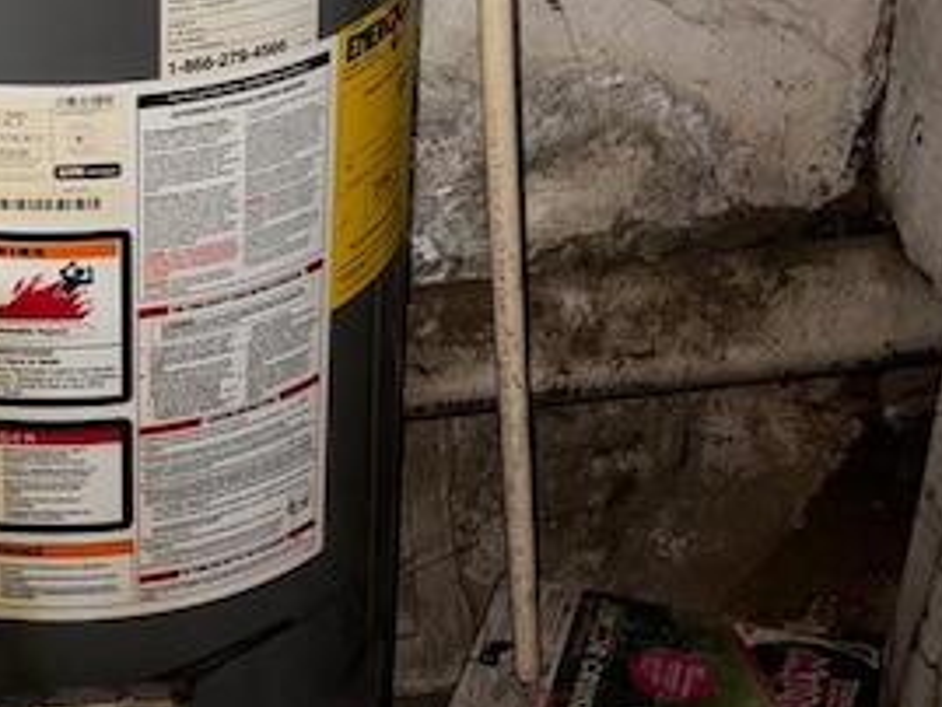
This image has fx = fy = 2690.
**Depth-wise, the white warning label near (85, 334) or the spot at (691, 544): which comes first?
A. the white warning label near (85, 334) B. the spot at (691, 544)**
A. the white warning label near (85, 334)

**Does the spot at (190, 628) fall at a range of less than 0.7 m from the camera?
A. Yes B. No**
B. No

**The spot at (772, 47) or the spot at (194, 631): which one is nearer the camera?
A. the spot at (194, 631) B. the spot at (772, 47)**
A. the spot at (194, 631)

**Determine the distance from the white warning label near (85, 334) to the spot at (691, 544).
A. 0.82 m B. 0.43 m**
A. 0.82 m

